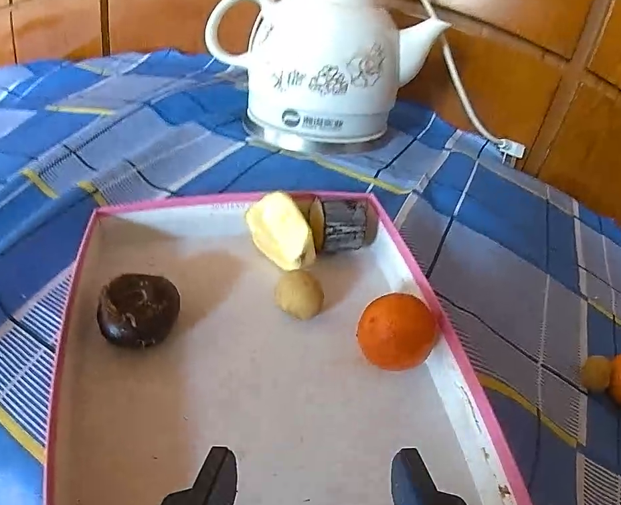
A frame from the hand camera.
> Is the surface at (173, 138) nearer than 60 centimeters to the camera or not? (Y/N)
Y
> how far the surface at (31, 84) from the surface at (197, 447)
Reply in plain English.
They're about 70.9 centimeters apart.
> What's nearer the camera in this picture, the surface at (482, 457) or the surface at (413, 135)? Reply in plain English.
The surface at (482, 457) is nearer the lens.
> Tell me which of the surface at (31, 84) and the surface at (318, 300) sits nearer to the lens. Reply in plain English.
The surface at (318, 300), I think.
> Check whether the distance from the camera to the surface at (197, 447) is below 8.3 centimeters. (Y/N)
N
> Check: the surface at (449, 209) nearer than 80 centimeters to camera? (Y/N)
Y
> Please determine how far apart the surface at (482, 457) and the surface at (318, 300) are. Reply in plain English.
Roughly 11.6 centimeters in a straight line.
